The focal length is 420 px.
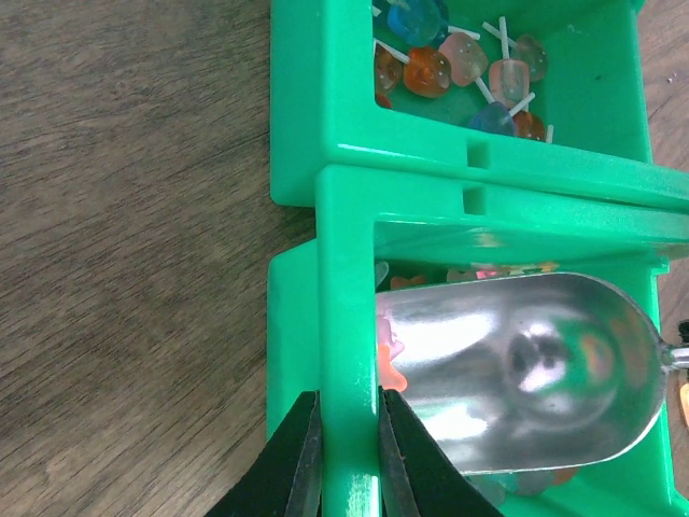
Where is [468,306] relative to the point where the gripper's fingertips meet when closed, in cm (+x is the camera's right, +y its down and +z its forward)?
(3.7, -2.1, 3.7)

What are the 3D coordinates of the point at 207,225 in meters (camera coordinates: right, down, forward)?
(-0.048, -0.012, 0.143)

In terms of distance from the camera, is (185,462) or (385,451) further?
(185,462)

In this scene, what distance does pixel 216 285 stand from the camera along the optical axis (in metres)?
0.143

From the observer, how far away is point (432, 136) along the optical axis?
0.280 ft

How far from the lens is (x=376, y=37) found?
6.80 inches

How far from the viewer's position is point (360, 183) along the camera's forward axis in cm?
8.0

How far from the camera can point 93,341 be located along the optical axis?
0.125 m

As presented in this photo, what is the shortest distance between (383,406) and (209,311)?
81mm

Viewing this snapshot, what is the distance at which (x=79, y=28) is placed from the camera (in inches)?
5.19

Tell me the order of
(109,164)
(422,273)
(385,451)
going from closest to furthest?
(385,451), (109,164), (422,273)

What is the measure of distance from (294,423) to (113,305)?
84 millimetres

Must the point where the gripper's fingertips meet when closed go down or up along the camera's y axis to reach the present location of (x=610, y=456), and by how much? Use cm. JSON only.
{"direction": "down", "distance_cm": 2.1}

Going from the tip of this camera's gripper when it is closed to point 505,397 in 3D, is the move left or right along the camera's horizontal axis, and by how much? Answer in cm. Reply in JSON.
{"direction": "right", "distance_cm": 4.8}

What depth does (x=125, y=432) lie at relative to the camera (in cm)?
12.7

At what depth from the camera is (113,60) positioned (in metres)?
0.135

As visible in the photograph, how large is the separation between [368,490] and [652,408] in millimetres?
96

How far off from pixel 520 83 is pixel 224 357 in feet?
0.585

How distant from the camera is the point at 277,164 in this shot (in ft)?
0.453

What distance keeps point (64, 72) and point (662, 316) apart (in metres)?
0.318

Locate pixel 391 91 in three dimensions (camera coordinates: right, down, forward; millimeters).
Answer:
(18, -71, 174)

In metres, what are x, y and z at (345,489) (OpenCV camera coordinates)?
(-0.001, 0.040, 0.074)

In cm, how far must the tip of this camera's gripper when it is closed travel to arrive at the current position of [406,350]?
3.9

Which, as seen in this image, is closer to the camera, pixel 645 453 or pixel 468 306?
pixel 468 306

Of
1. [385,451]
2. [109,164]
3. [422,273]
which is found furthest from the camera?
[422,273]

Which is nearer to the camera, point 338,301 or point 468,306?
point 338,301

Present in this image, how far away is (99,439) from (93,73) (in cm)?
11.3
